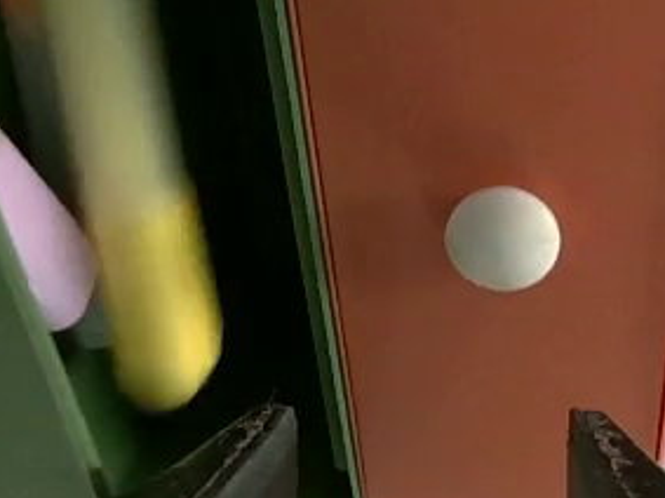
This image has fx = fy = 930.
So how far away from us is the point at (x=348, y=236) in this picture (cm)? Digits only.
18

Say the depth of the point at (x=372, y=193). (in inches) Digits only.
7

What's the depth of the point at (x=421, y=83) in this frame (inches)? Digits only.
6

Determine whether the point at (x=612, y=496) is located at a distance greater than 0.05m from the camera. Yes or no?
yes

